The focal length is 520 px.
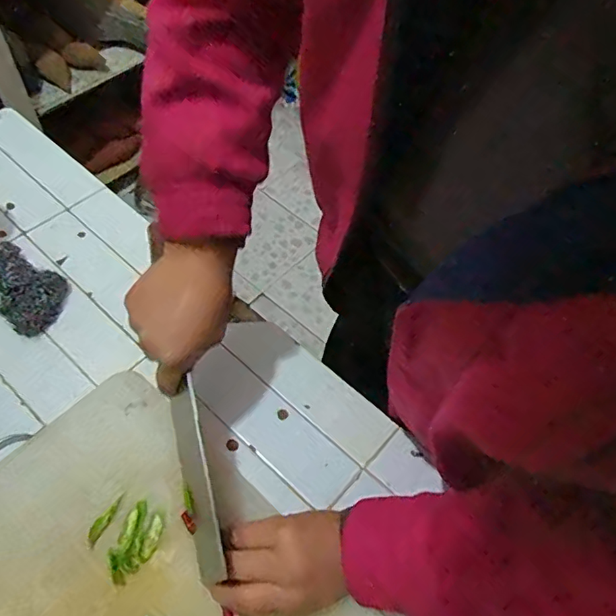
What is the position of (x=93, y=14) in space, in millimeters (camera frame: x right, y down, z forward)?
(-521, -712, 1235)

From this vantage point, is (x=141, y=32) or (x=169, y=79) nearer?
(x=169, y=79)

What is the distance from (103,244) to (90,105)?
0.875 metres

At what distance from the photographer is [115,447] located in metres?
0.469

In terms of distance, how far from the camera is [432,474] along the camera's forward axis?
0.487 metres

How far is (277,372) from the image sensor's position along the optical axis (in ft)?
1.769

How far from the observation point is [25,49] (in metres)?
1.130

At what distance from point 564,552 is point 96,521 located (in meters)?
0.345

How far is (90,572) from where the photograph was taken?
1.328 ft

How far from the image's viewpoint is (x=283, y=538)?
37.3 cm

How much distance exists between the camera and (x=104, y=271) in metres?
0.584

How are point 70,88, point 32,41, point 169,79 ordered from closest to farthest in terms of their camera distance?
point 169,79
point 32,41
point 70,88

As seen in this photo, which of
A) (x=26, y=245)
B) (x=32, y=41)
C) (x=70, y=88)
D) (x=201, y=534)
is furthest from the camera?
(x=70, y=88)

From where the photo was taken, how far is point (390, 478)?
486 mm

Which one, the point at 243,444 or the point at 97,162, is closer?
the point at 243,444

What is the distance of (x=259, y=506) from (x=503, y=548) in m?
0.209

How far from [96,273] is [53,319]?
72mm

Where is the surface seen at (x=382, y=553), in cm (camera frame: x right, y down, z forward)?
(5.5, 18.3, 38.5)

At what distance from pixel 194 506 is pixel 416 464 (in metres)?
0.209

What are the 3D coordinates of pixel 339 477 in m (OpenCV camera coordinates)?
(0.029, 0.159, 0.485)

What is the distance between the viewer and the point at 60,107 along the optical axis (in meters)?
1.233

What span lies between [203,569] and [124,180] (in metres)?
1.387

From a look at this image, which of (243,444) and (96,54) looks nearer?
(243,444)
